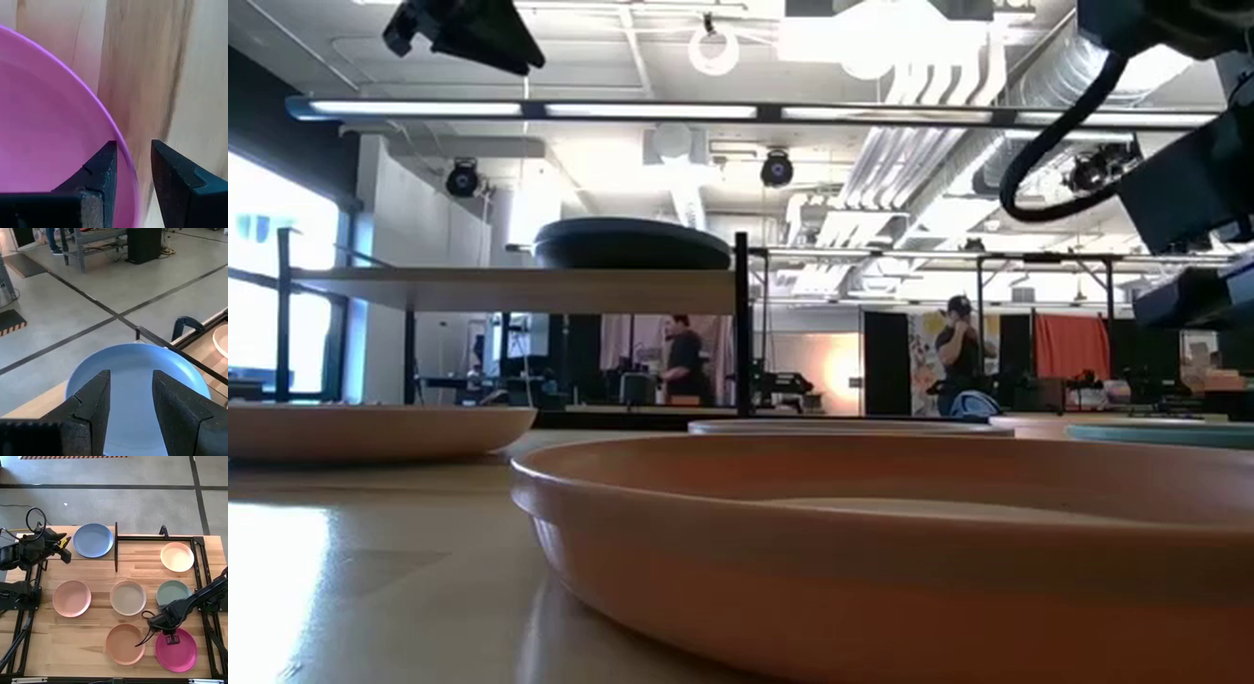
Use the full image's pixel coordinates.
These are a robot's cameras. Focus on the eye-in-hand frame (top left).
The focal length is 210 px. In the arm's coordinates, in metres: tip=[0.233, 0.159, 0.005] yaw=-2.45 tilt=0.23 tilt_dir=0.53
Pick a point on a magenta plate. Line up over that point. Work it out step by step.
Magenta plate: pixel (3, 120)
Spot straight below the gripper: (138, 136)
Offset right in the image ≈ -0.082 m
Offset up in the image ≈ 0.008 m
Image right, in the arm's axes = (cos(yaw), sin(yaw)) = (cos(-2.45), sin(-2.45)) = (-0.770, -0.638)
Image up, in the arm's axes = (-sin(yaw), cos(yaw)) = (0.638, -0.770)
Move = offset right × image right + offset up × image up = -0.082 × (-0.770, -0.638) + 0.008 × (0.638, -0.770) = (0.068, 0.046) m
Target = tip + move = (0.233, 0.159) + (0.068, 0.046) = (0.301, 0.205) m
Distance to move = √(0.068² + 0.046²) = 0.082 m
Lined up before the move (within 0.02 m)? 0.082 ≥ 0.02, so no
